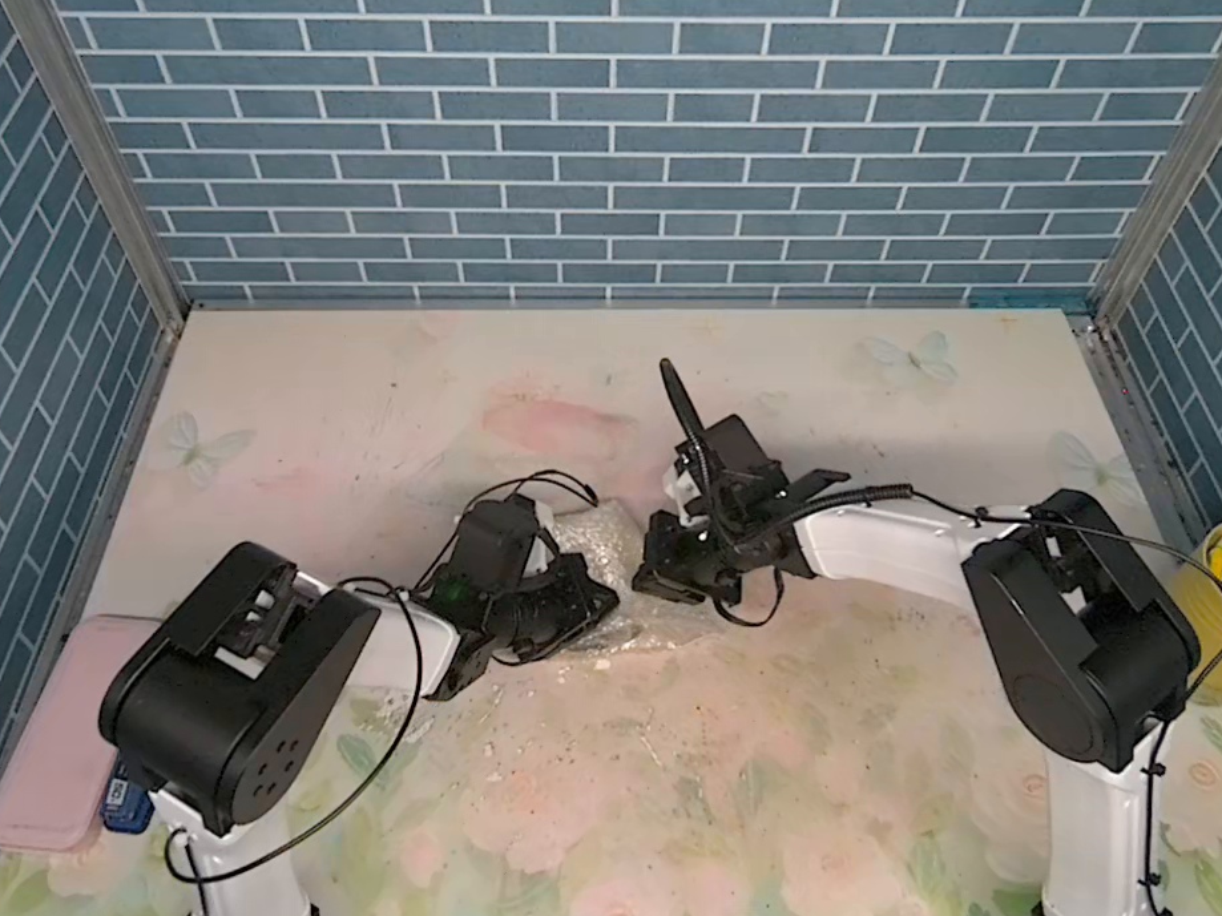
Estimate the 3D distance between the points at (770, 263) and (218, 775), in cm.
91.6
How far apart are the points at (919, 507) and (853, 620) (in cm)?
36.0
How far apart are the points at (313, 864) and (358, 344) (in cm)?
60.6
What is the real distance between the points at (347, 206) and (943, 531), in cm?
81.1
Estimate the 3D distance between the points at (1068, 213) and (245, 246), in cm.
99.9
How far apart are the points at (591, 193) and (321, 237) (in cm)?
33.5
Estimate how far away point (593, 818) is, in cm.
84.3
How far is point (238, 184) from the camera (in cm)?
112.8
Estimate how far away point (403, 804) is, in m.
0.851
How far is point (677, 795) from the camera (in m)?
0.859
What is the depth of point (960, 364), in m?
1.194
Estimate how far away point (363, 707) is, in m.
0.902
